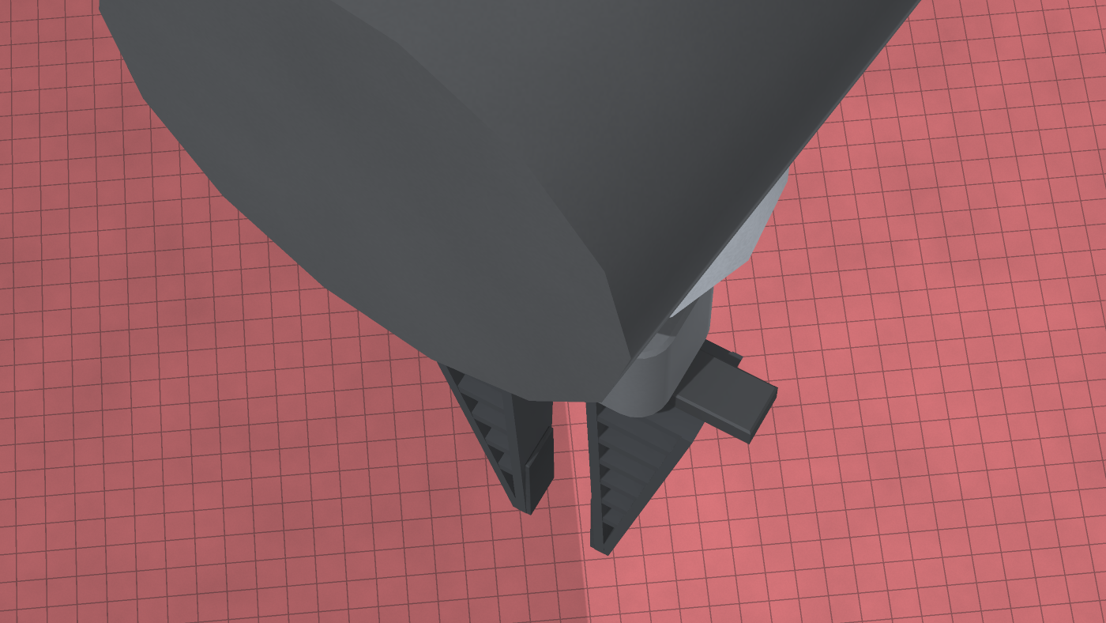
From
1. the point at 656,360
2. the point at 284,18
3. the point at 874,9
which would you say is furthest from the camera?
the point at 656,360

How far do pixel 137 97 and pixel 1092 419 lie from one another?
688 millimetres

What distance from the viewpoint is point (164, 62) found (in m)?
0.468

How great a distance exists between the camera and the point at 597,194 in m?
0.416

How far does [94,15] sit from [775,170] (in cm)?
157.9

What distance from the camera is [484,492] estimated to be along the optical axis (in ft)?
5.973

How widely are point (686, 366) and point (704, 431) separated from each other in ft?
4.104

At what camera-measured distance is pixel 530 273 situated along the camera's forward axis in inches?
17.24

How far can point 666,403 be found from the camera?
23.58 inches

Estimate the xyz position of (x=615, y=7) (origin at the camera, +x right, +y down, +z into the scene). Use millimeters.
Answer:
(9, -45, 415)

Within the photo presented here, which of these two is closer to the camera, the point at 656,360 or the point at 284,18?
the point at 284,18

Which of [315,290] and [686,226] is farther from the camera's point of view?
[315,290]

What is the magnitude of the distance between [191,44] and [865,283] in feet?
4.785

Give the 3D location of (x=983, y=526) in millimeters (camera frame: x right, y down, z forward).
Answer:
(278, 139, 1811)

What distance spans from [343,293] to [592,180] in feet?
0.318

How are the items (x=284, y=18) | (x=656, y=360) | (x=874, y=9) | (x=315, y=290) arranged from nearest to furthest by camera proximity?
(x=284, y=18), (x=874, y=9), (x=656, y=360), (x=315, y=290)

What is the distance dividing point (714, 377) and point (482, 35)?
7.89 inches

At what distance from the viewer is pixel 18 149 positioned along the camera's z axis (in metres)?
1.931

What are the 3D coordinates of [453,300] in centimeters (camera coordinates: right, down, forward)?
(-1.7, -0.2, 46.9)

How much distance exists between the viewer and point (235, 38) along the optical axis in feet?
1.443

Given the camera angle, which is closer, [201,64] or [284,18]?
[284,18]

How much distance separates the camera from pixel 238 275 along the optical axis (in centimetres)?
188.9

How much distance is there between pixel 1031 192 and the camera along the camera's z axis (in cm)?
191.8
